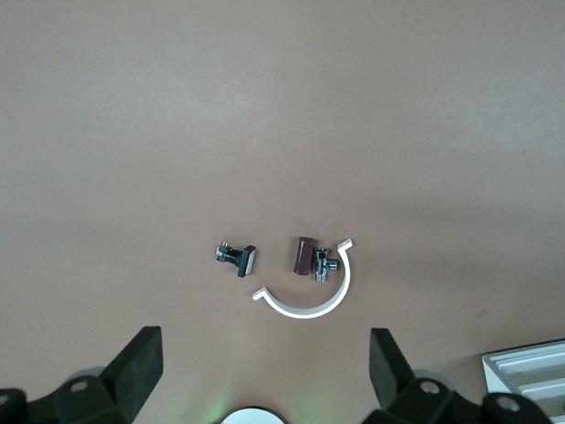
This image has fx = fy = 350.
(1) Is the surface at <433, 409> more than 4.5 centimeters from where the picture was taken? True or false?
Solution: True
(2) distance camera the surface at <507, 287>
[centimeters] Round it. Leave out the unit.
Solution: 60
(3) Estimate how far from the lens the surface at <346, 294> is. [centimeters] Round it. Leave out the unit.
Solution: 63
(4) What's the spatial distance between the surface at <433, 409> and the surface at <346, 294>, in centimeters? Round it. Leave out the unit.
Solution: 55
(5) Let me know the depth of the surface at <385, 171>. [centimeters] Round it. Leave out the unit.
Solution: 58
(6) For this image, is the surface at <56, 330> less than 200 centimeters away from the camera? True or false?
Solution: True
